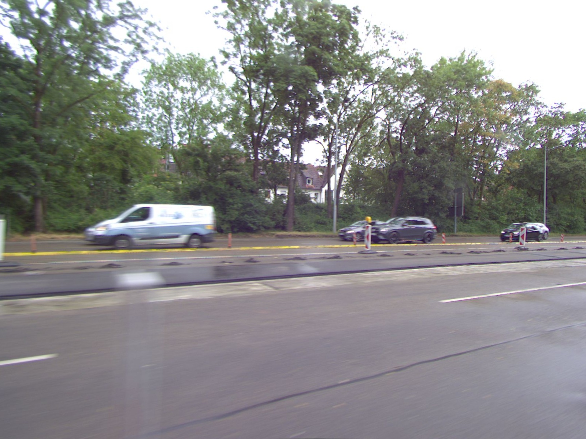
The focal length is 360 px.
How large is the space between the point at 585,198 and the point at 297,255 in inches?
2082

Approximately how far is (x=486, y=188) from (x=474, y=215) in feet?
43.1

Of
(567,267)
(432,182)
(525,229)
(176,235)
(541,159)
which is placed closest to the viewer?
(567,267)

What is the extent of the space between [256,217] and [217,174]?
425 centimetres

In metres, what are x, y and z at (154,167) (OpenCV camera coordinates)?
(-9.73, -3.56, 26.27)

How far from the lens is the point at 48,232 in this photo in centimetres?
2115

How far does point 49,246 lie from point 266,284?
41.0 ft

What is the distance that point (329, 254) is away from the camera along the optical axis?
13.9 m

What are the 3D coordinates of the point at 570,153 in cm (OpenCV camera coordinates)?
(3410, -776, 4208)

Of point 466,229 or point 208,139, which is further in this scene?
point 466,229

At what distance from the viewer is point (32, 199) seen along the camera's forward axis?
24075 mm

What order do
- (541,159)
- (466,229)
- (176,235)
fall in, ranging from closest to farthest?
(176,235), (466,229), (541,159)

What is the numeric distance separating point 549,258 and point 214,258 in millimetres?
13912

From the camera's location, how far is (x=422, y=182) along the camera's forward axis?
3125cm

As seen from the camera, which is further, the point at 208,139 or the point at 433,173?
the point at 433,173

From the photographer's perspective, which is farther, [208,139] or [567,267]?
[208,139]

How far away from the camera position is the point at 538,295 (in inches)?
279

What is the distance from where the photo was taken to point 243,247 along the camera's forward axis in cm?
1686

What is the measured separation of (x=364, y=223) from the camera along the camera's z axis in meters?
16.3

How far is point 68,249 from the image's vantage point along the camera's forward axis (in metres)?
15.1

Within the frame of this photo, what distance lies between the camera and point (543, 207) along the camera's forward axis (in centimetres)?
4007

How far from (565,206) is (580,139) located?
984 cm

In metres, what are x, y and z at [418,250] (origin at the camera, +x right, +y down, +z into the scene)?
(5.95, 1.39, 16.74)
